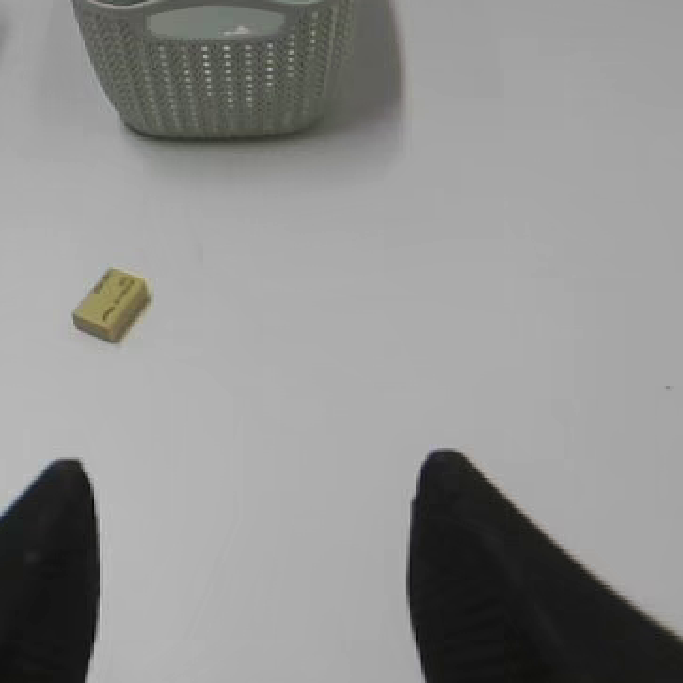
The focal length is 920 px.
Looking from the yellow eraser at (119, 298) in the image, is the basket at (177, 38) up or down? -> up
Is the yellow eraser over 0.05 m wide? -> no
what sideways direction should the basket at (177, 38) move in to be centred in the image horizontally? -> right
